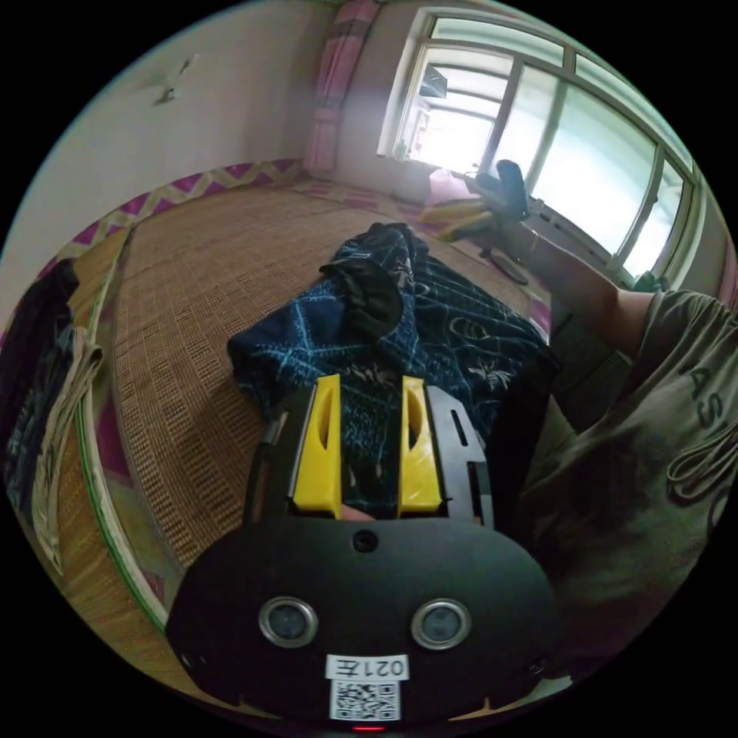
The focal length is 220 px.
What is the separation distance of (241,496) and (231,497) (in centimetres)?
1.4

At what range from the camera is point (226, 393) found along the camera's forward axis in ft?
0.897

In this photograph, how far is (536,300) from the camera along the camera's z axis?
67.9 centimetres

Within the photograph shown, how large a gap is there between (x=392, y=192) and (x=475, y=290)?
150.4 centimetres

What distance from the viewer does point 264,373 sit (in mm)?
266

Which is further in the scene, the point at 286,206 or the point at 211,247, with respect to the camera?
the point at 286,206

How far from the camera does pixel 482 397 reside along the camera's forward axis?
0.345 metres

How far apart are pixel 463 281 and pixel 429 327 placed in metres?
0.276

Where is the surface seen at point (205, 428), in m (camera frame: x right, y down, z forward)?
(-0.225, 0.071, 0.238)

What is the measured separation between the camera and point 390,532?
49mm

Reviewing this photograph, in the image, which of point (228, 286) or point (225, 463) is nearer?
point (225, 463)

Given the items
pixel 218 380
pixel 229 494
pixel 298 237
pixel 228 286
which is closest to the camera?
pixel 229 494

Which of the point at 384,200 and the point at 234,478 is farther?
the point at 384,200

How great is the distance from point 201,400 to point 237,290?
272 mm

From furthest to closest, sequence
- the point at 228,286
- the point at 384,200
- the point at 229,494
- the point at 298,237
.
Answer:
the point at 384,200 → the point at 298,237 → the point at 228,286 → the point at 229,494

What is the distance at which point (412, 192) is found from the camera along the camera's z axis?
1.311 m

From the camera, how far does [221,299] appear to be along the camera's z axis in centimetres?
38.0

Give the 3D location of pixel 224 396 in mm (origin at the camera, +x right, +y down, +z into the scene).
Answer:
(-212, 29, 271)

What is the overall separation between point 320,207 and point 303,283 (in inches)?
29.60

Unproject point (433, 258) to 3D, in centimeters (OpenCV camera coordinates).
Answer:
(20.3, -38.1, 62.4)

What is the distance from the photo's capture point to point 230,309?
1.205 feet

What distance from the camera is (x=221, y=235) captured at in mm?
579

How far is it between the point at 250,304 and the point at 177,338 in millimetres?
161
